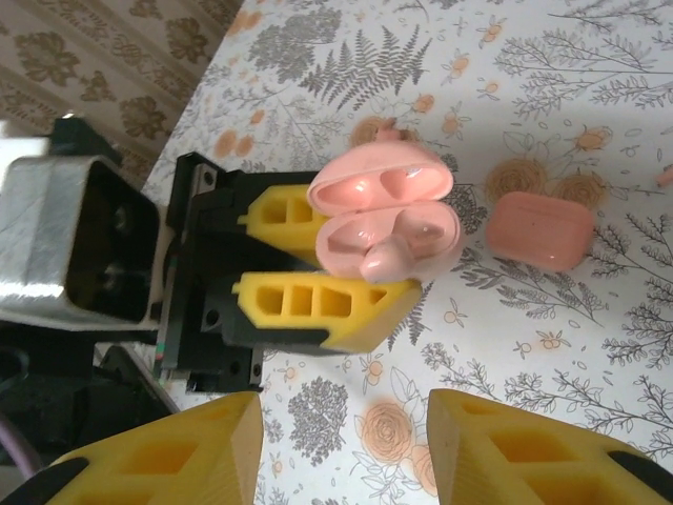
**How much more distant from the viewpoint is the open case located at x=385, y=209 than point x=461, y=404?
A: 0.03m
B: 0.26m
C: 0.06m
D: 0.12m**
C: 0.06m

**Please tell me the depth of point x=602, y=53 as seen from the camera.
A: 0.28m
B: 0.47m
C: 0.78m**
A: 0.28m

**depth of the floral tablecloth located at x=589, y=347
A: 0.23m
B: 0.16m**
A: 0.23m

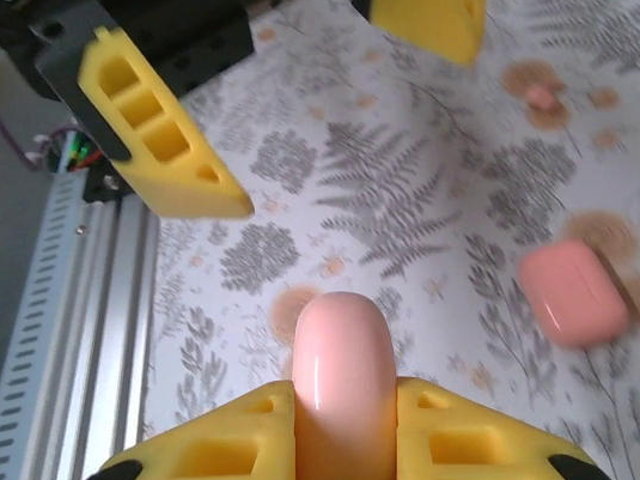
**How much more distant from the viewpoint is the slotted metal rail located at x=59, y=323 than point x=163, y=181?
A: 0.25m
B: 0.61m
C: 0.39m**
A: 0.25m

**Please tell me the depth of point x=615, y=473 as seen from the camera.
A: 0.06m
B: 0.11m**
A: 0.06m

**depth of point x=199, y=315
A: 0.17m
B: 0.34m
C: 0.09m
D: 0.04m**
B: 0.34m

